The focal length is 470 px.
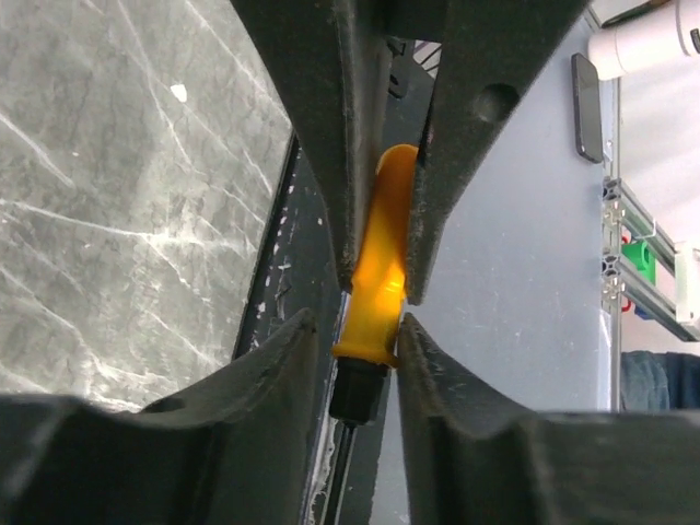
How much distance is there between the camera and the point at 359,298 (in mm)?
132

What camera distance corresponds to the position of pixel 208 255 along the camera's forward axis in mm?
274

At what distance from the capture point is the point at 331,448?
0.303m

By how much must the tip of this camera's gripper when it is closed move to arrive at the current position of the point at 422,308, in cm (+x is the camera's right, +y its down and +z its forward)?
(5.7, 1.9, 23.2)

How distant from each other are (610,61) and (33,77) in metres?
0.729

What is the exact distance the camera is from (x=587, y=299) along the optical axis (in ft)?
1.973

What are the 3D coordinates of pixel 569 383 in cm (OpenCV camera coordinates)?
(25.9, 14.3, 54.1)

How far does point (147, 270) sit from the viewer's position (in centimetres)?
25.1

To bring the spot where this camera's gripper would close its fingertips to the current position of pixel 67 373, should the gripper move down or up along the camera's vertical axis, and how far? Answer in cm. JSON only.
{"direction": "down", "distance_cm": 3.3}

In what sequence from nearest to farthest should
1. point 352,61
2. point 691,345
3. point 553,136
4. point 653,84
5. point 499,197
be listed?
point 352,61, point 499,197, point 553,136, point 691,345, point 653,84

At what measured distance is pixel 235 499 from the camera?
6.2 centimetres

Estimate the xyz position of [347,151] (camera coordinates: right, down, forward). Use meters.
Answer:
(0.000, -0.024, 0.102)

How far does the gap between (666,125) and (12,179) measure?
1.441 m

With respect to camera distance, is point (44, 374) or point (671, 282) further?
point (671, 282)

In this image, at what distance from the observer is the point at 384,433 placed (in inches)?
13.39

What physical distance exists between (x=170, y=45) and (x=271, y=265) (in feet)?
0.456

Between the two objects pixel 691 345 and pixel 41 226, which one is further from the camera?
pixel 691 345

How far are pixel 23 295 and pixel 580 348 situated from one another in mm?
568

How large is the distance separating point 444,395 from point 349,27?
0.065 meters

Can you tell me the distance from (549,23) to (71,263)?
230 millimetres

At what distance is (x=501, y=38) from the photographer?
0.238ft

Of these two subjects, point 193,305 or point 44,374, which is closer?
point 44,374

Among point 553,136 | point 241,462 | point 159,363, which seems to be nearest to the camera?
point 241,462

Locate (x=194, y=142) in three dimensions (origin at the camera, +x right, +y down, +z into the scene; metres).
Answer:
(-0.089, -0.069, 0.277)

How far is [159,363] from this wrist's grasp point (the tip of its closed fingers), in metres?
0.147

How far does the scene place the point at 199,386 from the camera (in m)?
0.090

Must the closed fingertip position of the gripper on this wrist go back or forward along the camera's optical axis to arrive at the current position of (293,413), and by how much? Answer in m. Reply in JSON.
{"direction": "back", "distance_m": 0.054}
